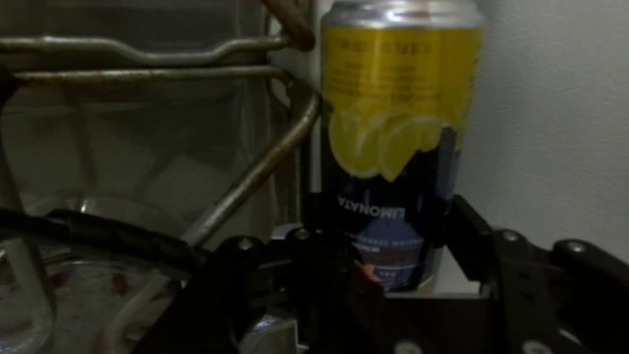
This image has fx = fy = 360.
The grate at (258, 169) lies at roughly 12.8 centimetres from the camera.
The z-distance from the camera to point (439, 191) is 12.8 centimetres.
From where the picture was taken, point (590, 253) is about 11.2 centimetres away.
